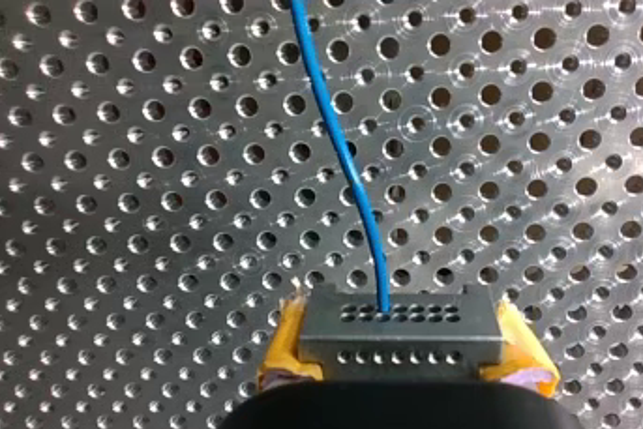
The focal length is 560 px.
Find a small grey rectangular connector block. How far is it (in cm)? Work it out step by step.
Pixel: (432, 341)
Edge pixels: (302, 332), (501, 334)
Size in pixels = sqrt((501 - 302)^2 + (334 - 332)^2) = 199 px
Actual size: about 4.1 cm
Depth = focal length * actual size / size in pixels = 560 * 4.1 / 199 = 11.5 cm
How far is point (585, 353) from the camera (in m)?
0.268
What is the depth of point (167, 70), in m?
0.233
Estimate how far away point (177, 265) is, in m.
0.265
